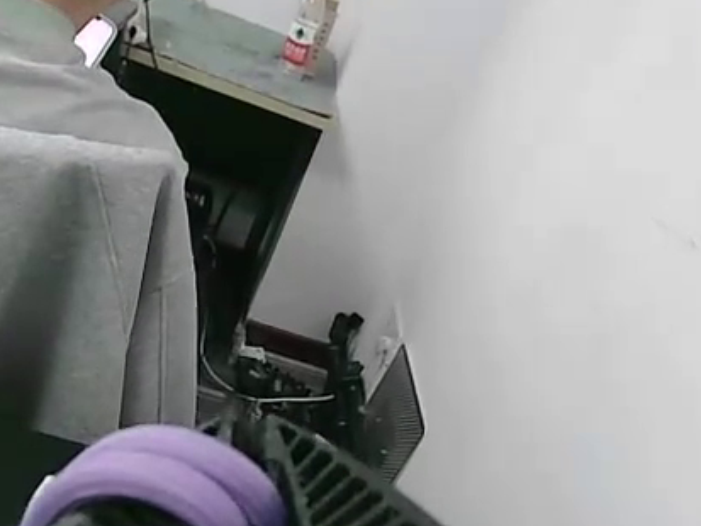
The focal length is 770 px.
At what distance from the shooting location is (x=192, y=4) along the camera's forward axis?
6.339 feet

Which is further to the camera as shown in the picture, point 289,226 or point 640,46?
point 289,226

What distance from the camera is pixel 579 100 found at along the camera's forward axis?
1.193 m

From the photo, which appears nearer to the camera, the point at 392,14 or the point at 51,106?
the point at 51,106

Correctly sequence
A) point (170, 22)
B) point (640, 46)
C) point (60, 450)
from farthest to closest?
1. point (170, 22)
2. point (640, 46)
3. point (60, 450)

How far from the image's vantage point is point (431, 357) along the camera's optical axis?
4.594 ft

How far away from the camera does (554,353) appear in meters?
1.019

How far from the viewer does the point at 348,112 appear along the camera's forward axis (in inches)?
72.72

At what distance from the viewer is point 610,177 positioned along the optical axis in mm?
1033

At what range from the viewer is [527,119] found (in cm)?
135.1

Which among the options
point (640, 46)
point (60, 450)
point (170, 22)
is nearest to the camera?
point (60, 450)

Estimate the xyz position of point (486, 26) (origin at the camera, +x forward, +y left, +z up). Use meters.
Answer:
(1.679, -0.285, 0.500)

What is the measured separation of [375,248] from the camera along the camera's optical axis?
1923 mm

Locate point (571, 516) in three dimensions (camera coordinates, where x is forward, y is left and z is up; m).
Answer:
(0.859, -0.244, -0.281)

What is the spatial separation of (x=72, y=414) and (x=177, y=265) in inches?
6.49

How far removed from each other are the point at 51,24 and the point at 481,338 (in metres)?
0.822

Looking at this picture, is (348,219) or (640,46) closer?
(640,46)

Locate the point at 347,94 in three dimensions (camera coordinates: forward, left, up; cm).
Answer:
(183.9, 0.9, 39.8)

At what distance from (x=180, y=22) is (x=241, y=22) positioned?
264 millimetres

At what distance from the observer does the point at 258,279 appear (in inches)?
74.77

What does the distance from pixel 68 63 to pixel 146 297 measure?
20.5 cm

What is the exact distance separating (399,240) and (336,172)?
0.224 metres

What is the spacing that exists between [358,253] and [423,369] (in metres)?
0.569
